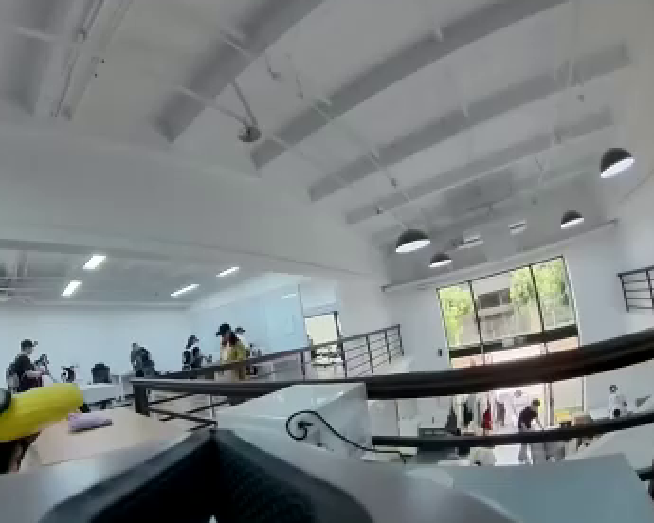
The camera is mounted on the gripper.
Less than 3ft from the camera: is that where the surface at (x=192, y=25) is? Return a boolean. False
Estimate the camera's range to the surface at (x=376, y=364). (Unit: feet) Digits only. 20.7
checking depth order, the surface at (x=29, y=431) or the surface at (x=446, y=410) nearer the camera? surface at (x=29, y=431)
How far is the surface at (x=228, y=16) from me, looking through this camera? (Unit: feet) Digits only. 6.1
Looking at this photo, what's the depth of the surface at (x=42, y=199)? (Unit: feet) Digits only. 4.9
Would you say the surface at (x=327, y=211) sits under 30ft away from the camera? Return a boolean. True
